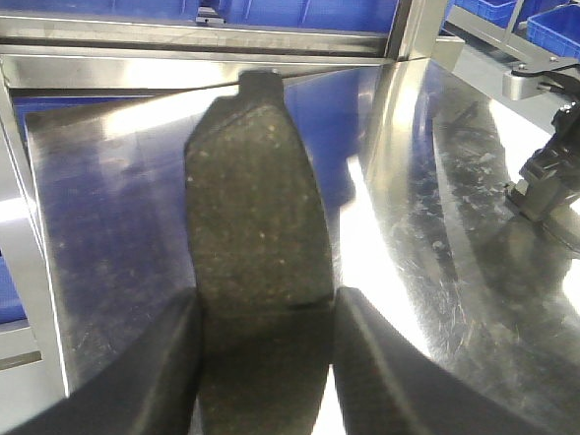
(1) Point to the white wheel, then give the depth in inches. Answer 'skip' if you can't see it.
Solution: skip
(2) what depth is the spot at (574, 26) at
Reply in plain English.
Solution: The photo places the spot at (574, 26) at a depth of 99.5 in.
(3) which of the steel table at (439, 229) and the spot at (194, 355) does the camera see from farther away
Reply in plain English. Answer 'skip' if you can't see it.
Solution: Of the two, the steel table at (439, 229) and the spot at (194, 355), the farther is the steel table at (439, 229).
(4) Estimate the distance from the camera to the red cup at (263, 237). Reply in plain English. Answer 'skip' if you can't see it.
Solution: skip
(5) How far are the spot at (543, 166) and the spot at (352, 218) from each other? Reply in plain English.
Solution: Measured in 3D, the distance from the spot at (543, 166) to the spot at (352, 218) is 7.1 in.
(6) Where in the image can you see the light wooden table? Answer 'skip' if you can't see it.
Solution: skip
